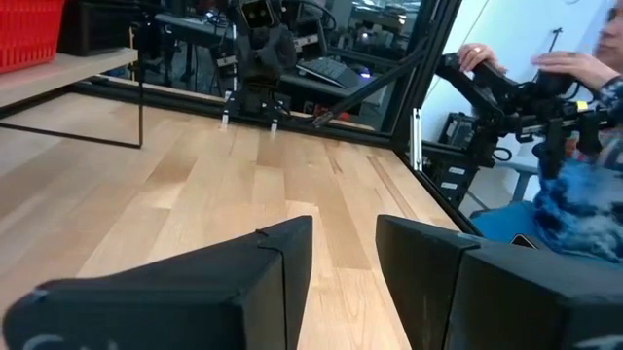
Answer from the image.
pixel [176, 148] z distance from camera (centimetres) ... 54.1
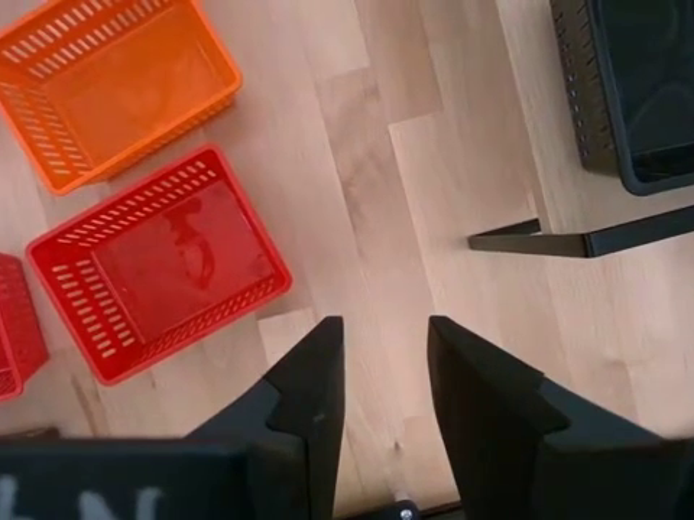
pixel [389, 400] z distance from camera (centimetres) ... 38.7
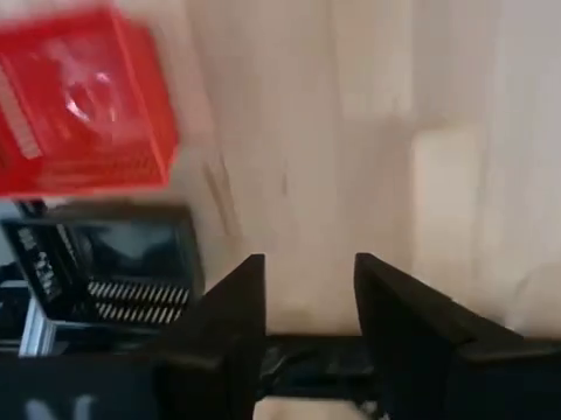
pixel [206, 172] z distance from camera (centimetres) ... 30.6
